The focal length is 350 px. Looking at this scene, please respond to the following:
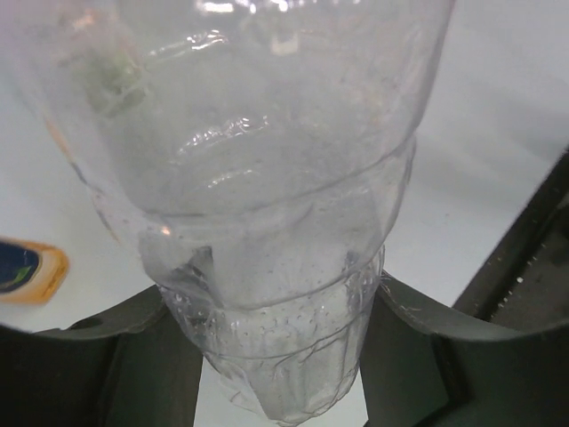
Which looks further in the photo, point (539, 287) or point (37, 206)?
point (37, 206)

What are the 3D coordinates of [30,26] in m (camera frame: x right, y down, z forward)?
(-0.227, -0.168, 0.304)

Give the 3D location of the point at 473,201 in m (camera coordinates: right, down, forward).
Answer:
(0.198, -0.016, 0.367)

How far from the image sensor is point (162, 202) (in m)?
0.30

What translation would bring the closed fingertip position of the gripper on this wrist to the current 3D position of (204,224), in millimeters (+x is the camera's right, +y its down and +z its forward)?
(-69, -11, 147)

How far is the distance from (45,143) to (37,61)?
16.8cm

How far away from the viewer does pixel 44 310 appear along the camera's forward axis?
38.4cm

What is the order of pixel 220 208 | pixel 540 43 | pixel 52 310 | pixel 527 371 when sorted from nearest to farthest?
pixel 527 371, pixel 220 208, pixel 52 310, pixel 540 43

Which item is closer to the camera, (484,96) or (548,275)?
(548,275)

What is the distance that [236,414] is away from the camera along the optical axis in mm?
335

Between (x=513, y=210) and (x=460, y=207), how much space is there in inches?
2.12

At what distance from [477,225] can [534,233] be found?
0.06m

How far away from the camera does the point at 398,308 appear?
8.6 cm

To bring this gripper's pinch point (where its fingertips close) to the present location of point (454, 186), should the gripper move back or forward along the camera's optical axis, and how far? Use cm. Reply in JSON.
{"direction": "forward", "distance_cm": 22.5}

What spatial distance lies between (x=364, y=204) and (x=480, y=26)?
301 mm

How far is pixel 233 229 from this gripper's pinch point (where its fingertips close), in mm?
155

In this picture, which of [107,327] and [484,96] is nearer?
[107,327]

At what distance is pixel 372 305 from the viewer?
108 mm

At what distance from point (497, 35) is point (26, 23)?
19.77 inches

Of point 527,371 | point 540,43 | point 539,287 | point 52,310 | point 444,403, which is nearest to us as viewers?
point 527,371

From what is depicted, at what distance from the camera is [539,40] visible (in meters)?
0.41

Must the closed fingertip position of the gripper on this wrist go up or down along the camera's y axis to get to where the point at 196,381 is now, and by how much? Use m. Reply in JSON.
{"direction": "down", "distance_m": 0.038}

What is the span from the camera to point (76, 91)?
1.013 ft

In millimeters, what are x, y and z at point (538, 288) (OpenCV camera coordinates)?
(244, 70, 334)

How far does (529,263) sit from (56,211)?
53.0 cm

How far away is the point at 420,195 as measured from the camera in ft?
1.23

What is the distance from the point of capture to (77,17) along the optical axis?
30.9cm
